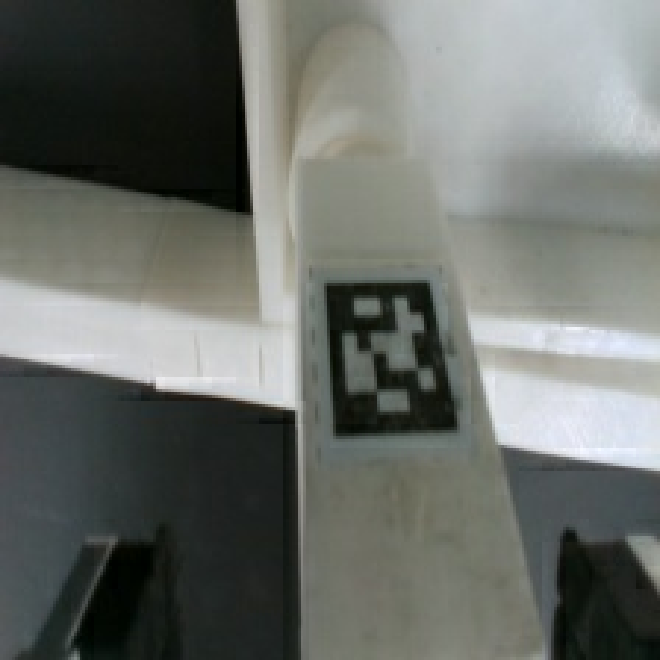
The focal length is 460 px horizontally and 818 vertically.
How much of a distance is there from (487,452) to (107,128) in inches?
5.10

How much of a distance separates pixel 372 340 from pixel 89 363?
0.108 meters

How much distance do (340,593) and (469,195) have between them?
0.105m

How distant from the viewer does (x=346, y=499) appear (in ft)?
0.228

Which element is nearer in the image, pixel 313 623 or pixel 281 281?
pixel 313 623

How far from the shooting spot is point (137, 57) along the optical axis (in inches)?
5.40

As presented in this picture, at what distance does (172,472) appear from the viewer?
228 mm

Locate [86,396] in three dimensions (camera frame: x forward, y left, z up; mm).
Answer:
(207, 110, -18)

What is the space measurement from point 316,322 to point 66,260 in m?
0.101

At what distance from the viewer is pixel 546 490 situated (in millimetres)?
216

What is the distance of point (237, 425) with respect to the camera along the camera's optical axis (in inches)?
8.23

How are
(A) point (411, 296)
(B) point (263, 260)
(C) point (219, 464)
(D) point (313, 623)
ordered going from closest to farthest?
(D) point (313, 623) → (A) point (411, 296) → (B) point (263, 260) → (C) point (219, 464)

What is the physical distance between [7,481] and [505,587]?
0.262 meters

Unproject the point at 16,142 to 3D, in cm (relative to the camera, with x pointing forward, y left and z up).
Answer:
(15.2, 10.4, 3.3)

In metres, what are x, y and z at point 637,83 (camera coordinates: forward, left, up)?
(0.130, -0.085, 0.038)

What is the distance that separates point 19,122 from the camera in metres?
0.149

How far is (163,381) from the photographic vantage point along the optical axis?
5.91 inches

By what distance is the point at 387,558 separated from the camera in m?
0.066

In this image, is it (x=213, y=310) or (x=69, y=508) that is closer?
(x=213, y=310)

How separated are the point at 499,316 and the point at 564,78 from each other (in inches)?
1.62

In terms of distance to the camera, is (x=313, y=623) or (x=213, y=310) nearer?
(x=313, y=623)

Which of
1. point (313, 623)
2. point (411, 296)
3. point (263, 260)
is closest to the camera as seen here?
point (313, 623)

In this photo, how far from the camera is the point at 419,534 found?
68 millimetres
